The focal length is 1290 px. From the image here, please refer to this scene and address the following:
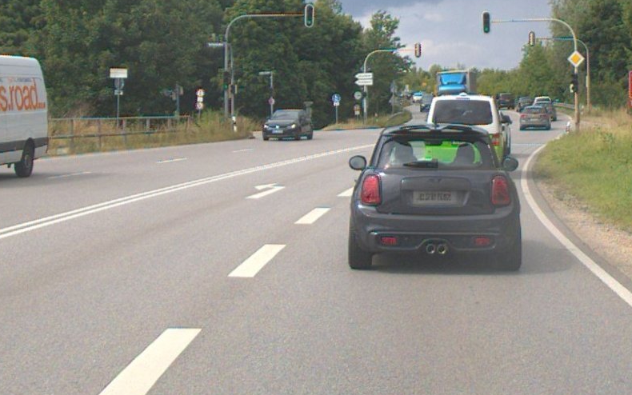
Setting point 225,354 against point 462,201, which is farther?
point 462,201

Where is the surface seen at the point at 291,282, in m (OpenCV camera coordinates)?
(-0.22, 0.75, 12.05)

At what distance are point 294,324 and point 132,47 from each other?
57.0m

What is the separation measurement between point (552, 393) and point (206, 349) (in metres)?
2.44

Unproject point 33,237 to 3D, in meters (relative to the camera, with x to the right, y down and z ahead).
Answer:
(-3.47, 0.46, 16.16)

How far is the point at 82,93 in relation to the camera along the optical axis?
63063mm

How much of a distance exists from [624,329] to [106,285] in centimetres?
473

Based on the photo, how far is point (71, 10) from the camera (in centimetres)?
6301

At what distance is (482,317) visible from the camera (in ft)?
32.7

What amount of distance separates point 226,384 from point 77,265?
6.10 m

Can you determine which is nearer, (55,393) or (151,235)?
(55,393)

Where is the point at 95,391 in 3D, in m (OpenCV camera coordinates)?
(-1.22, 1.02, 7.33)

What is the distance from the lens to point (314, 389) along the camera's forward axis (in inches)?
293

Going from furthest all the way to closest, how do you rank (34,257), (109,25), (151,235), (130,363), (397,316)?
(109,25) > (151,235) > (34,257) > (397,316) > (130,363)

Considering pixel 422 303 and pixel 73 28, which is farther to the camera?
pixel 73 28

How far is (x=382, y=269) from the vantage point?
12918 millimetres

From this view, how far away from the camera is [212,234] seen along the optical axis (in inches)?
660

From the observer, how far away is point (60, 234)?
54.4 feet

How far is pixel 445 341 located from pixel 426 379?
4.27 feet

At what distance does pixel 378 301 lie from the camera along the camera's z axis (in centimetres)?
1094

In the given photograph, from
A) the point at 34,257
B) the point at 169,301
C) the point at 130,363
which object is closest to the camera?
the point at 130,363

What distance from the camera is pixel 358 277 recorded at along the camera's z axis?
12420mm

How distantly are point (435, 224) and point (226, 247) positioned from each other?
3620 mm
